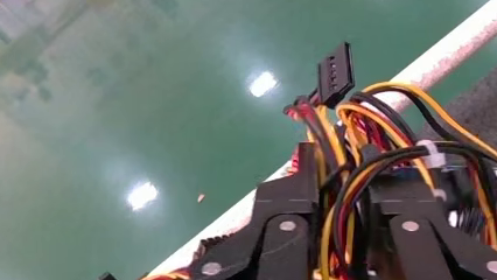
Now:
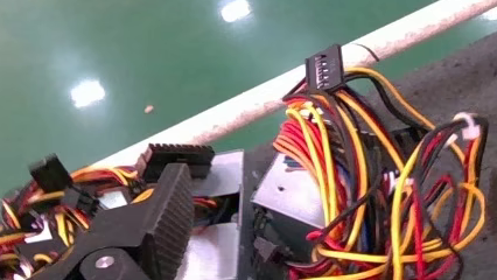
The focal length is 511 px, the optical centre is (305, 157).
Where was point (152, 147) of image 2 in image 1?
[204, 243]
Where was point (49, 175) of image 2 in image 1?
out of view
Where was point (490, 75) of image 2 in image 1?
out of view
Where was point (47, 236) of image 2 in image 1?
out of view
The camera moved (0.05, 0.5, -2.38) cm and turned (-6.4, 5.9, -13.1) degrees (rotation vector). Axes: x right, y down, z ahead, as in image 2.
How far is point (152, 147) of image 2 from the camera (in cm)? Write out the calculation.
Match in image 1: (204, 243)
Lens distortion: small
With the camera's turn undone = (204, 243) rotated by (6.4, -5.9, 13.1) degrees = (139, 156)
Shift in x = 139 − 152 = -13 px
Pixels from centre = 139 − 305 = -166 px
Depth = (focal length × move right − pixels from centre × move ahead) ÷ shift = (511 × 0.05 − (-166) × (-2.38)) ÷ (-13) = (25.55 − 395.08) ÷ (-13) = -369.53 ÷ (-13) = 28.4 cm
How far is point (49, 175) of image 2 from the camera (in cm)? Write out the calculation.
Match in image 1: out of view, so can't triangulate
Depth by eye ≈ 29.4 cm
